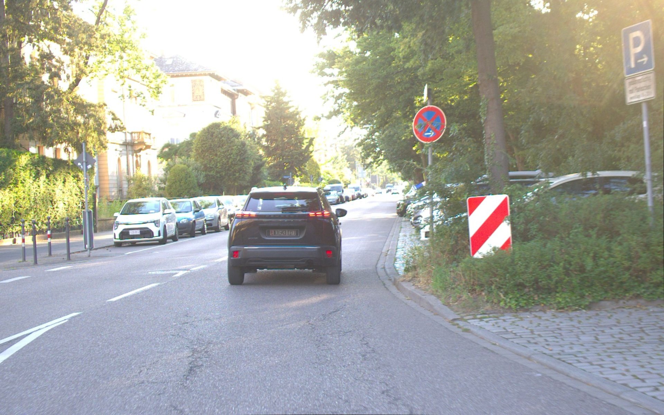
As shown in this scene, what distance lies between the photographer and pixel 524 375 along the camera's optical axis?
9830 millimetres

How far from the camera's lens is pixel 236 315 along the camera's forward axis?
14.4 m

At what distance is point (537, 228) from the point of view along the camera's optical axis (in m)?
15.6

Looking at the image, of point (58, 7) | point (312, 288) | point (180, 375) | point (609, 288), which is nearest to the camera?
point (180, 375)

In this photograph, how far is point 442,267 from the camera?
16.0m

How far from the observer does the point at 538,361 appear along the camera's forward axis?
1063 cm

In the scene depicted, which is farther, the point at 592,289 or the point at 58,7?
the point at 58,7

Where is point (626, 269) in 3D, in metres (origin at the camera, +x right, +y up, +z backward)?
(3.45, -0.76, -13.79)

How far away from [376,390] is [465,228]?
25.3 feet

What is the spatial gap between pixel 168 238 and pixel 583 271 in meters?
24.2

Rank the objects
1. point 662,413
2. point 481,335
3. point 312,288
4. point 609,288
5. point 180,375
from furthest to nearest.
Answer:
point 312,288
point 609,288
point 481,335
point 180,375
point 662,413

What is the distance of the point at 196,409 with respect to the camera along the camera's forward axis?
834cm

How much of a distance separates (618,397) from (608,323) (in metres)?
4.19

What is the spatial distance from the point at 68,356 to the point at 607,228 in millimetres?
6966

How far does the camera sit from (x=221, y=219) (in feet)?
155

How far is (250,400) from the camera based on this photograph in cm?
859

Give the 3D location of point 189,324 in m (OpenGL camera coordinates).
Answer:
(-1.60, -1.37, -13.54)

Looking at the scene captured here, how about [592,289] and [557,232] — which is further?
[557,232]

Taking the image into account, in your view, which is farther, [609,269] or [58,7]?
[58,7]

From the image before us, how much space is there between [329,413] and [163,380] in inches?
80.6

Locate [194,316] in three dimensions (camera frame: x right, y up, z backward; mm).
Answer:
(-1648, -1369, -14388)

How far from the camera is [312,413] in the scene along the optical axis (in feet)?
26.9

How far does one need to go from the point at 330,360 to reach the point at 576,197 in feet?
24.3
